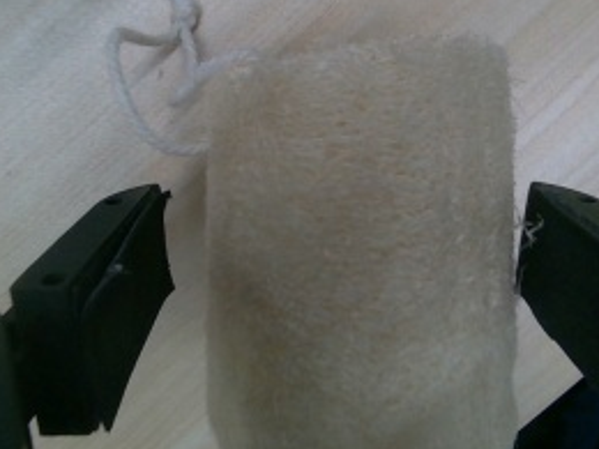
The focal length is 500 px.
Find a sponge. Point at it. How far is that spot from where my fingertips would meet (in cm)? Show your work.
Where the fingertips would meet: at (337, 215), depth ~ 11.4 cm
Sponge: at (360, 314), depth ~ 8.0 cm
Ahead = object depth - fingertip depth = 8.0 - 11.4 = -3.4 cm
Right of the fingertips ~ 0.1 cm
Down from the fingertips ~ 1.4 cm
Distance = sqrt(ahead**2 + right**2 + down**2) = sqrt((-3.4)**2 + 0.1**2 + 1.4**2) = 3.7 cm
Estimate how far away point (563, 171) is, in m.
0.149
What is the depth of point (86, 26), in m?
0.119
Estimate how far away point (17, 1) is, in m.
0.115
